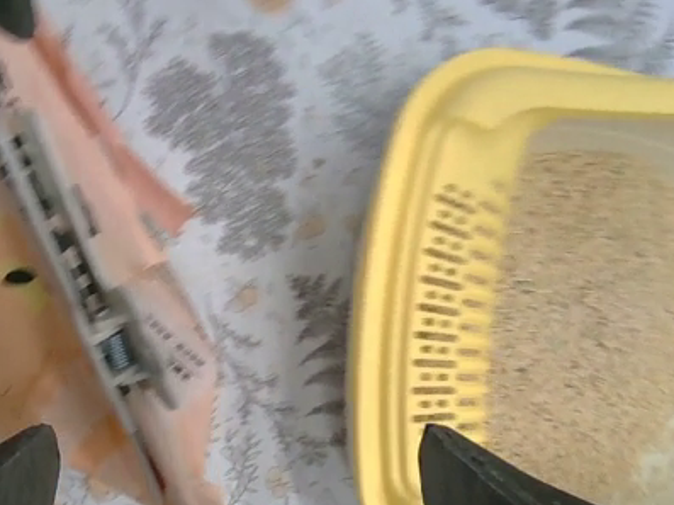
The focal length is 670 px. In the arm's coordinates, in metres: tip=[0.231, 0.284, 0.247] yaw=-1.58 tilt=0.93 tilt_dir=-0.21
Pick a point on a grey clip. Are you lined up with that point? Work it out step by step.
Grey clip: pixel (67, 252)
Spot straight below the gripper: (172, 415)
Error right in the picture ≈ -0.038 m
Error up in the picture ≈ 0.052 m
Picture right, in the arm's axes = (cos(yaw), sin(yaw)) = (cos(-1.58), sin(-1.58)) = (-0.009, -1.000)
Picture up, in the arm's axes = (-sin(yaw), cos(yaw)) = (1.000, -0.009)
Move = error right × picture right + error up × picture up = -0.038 × (-0.009, -1.000) + 0.052 × (1.000, -0.009) = (0.052, 0.038) m
New position = tip + move = (0.231, 0.284) + (0.052, 0.038) = (0.283, 0.322) m
Length of the move = √(0.052² + 0.038²) = 0.064 m
Lined up (within 0.02 m)? 0.064 ≥ 0.02, so no
